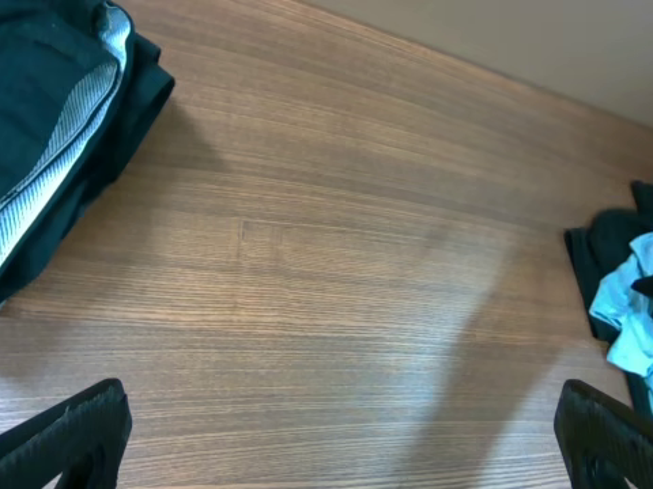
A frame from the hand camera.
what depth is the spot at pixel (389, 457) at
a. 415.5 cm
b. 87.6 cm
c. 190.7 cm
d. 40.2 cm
d
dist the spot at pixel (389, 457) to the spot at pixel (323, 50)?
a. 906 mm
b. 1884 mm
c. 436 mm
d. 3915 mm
c
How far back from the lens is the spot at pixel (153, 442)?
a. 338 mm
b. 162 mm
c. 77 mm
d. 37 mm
a
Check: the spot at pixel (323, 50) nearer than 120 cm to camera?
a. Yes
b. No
a
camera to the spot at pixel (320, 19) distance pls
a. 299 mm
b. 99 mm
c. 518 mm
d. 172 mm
c
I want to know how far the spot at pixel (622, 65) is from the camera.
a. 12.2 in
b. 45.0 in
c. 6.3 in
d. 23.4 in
d
